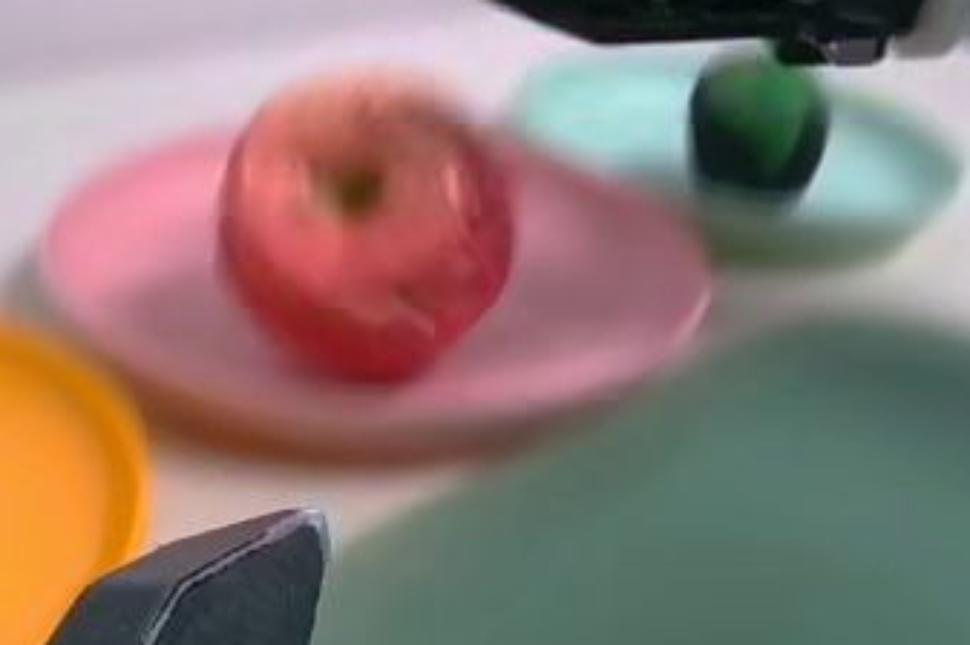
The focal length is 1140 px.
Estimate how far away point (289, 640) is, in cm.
9.2
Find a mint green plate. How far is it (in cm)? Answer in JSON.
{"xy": [908, 185], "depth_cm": 49.1}
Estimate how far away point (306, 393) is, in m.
0.30
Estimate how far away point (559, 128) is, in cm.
51.3
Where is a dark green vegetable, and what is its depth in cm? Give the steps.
Position in the image: (758, 125)
Edge pixels: (759, 59), (759, 200)
Size in pixels = 200 − 59 = 141 px
Real size ≈ 5.3 cm
Distance = focal length × real size ÷ size in pixels = 1140 × 5.3 ÷ 141 = 42.9 cm
